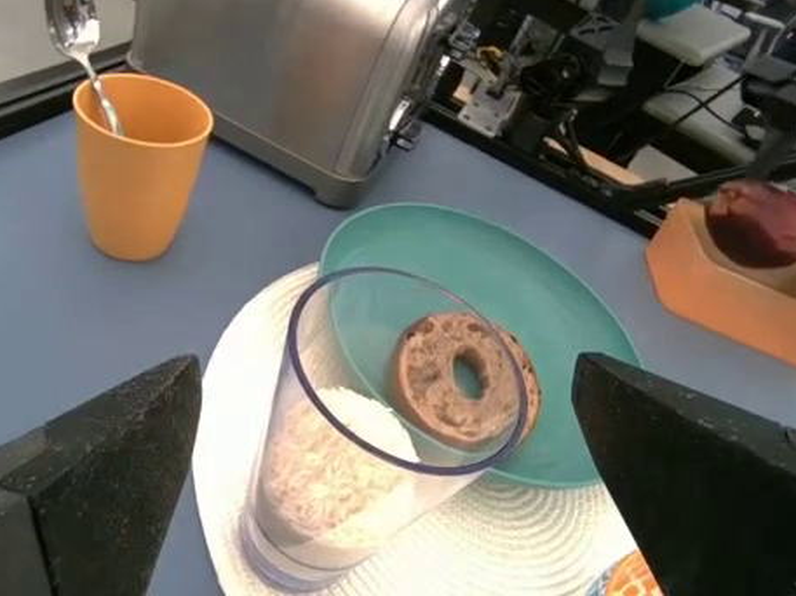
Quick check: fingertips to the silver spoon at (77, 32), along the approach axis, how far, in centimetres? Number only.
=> 25.0
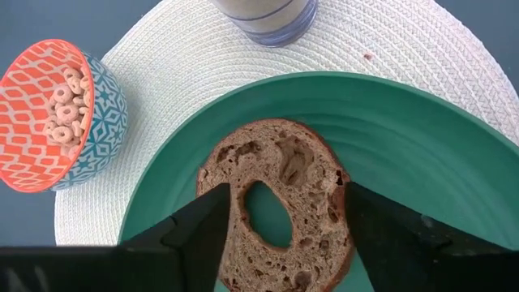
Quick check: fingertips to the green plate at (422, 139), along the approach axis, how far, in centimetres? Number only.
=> 3.9
